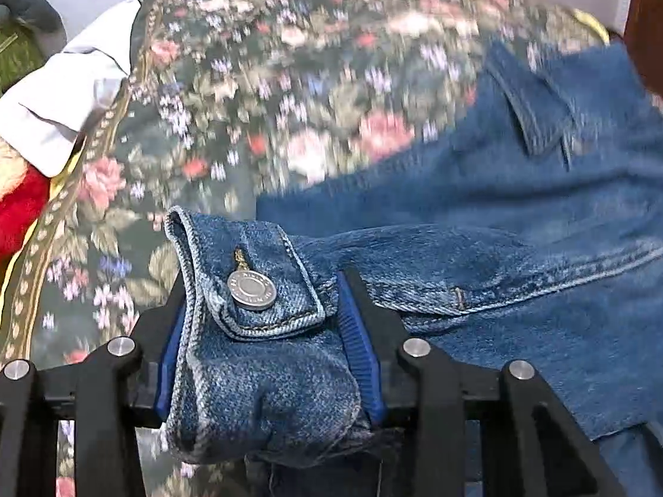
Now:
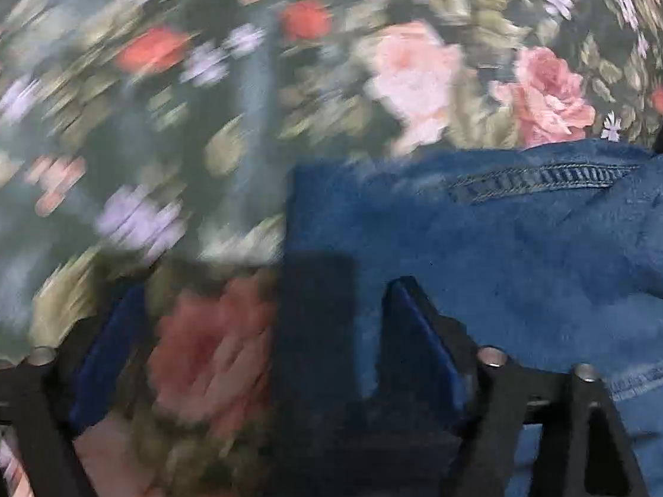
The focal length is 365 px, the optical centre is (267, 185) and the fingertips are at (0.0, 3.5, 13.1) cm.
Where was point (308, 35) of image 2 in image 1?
[259, 152]
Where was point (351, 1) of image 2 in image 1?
[275, 131]
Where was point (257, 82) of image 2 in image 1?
[241, 174]
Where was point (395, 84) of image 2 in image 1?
[299, 160]
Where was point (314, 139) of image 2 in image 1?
[268, 191]
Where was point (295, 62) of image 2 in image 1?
[255, 163]
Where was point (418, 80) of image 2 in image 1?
[310, 155]
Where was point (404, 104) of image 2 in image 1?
[305, 167]
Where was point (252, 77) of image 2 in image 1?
[238, 172]
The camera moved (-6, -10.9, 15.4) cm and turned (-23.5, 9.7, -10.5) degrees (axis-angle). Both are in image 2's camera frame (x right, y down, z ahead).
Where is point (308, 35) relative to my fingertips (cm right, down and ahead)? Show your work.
Same point in image 1: (259, 152)
Lens distortion: small
Without the rotation = (259, 152) rotated by (23.5, -9.7, 10.5) degrees = (213, -24)
Disparity in x = 213 − 308 = -95 px
Pixels from centre = 213 − 267 = -54 px
Depth = (focal length × move right − pixels from centre × move ahead) / disparity = (365 × (-6) − (-54) × 15.4) / (-95) = (-2190 − (-831.6)) / (-95) = -1358.4 / (-95) = 14.3 cm
Right of the camera ≈ 1.7 cm
Down from the camera ≈ -6.3 cm
From the fingertips = (right, down, depth) − fingertips = (1.7, -6.3, 14.3) − (0.0, 3.5, 13.1) = (1.7, -9.8, 1.2) cm
Would the fingertips close on that exact spot? no
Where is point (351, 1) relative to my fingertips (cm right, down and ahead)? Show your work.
Same point in image 1: (275, 131)
Lens distortion: too large to triangulate
Depth by eye ≈ 13.7 cm
Right of the camera ≈ 3.6 cm
Down from the camera ≈ -7.8 cm
From the fingertips = (right, down, depth) − fingertips = (3.6, -7.8, 13.7) − (0.0, 3.5, 13.1) = (3.6, -11.3, 0.6) cm
Would the fingertips close on that exact spot? no
